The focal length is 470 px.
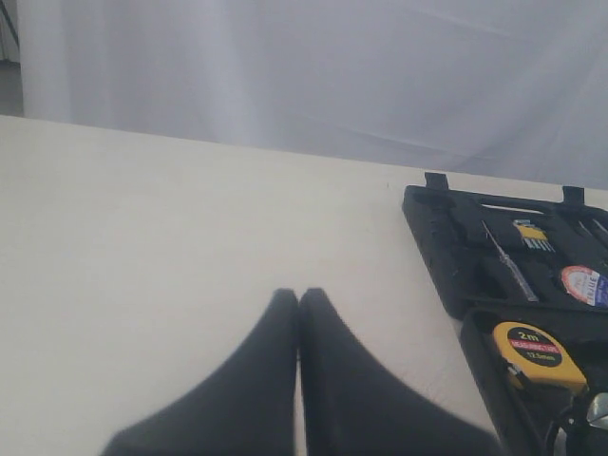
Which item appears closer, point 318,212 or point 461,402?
point 461,402

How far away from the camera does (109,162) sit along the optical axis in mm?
573

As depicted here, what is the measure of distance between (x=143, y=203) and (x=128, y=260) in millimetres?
101

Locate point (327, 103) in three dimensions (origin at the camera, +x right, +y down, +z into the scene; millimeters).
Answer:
(54, -224, 1008)

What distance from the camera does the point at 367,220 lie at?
542 mm

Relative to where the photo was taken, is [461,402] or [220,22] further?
[220,22]

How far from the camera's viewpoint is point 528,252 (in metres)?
0.485

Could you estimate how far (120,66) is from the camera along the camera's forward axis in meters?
0.906

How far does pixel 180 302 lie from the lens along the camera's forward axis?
14.96 inches

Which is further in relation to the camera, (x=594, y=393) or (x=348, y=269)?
(x=348, y=269)

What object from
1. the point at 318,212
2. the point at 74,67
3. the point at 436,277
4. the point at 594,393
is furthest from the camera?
the point at 74,67

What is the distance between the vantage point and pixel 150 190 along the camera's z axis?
529 mm

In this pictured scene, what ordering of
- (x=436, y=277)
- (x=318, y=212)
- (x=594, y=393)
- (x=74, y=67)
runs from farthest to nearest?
(x=74, y=67) → (x=318, y=212) → (x=436, y=277) → (x=594, y=393)

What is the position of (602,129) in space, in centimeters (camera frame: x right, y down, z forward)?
(68.4, -17.6, 107.5)

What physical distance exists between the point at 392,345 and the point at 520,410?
10.0cm

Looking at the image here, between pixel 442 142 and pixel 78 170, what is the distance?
799 millimetres

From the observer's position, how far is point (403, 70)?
1.003 meters

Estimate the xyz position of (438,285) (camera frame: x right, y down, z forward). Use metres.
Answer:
(0.128, 0.074, 0.440)

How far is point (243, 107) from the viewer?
968 mm

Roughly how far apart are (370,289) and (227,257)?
0.137 m

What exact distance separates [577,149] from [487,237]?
2.515ft

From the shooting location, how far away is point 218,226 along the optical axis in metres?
0.483

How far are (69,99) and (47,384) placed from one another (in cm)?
73.1
